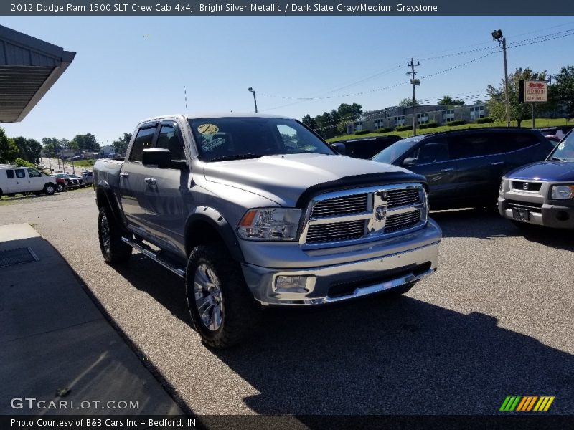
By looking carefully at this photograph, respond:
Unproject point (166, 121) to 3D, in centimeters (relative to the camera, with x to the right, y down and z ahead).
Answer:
(-134, -104, 498)

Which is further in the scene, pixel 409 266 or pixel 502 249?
pixel 502 249

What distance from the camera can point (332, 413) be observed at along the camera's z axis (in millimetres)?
2713

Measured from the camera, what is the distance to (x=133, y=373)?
326 centimetres

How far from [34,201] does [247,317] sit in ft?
85.4

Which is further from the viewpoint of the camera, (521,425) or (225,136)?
(225,136)

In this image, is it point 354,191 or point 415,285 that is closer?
point 354,191

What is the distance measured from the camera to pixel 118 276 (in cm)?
614

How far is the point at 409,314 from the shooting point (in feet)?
13.9

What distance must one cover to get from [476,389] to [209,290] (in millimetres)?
2049

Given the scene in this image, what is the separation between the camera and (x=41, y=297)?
207 inches

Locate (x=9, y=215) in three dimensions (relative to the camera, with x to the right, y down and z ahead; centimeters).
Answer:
(-1019, 1, 1647)

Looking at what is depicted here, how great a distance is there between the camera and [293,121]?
5.30m

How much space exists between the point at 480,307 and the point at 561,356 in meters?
1.04

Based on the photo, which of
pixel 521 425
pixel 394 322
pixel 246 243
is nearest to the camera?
pixel 521 425

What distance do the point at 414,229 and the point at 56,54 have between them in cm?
837

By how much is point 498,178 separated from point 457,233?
206cm

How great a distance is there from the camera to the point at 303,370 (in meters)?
3.28

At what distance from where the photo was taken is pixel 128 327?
4219 millimetres

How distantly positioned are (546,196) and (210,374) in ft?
17.6

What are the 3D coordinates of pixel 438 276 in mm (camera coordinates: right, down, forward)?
(1782, 732, 5289)

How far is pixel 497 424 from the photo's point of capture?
8.29 ft

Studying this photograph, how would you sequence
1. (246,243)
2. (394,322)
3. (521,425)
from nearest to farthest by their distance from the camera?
(521,425) < (246,243) < (394,322)
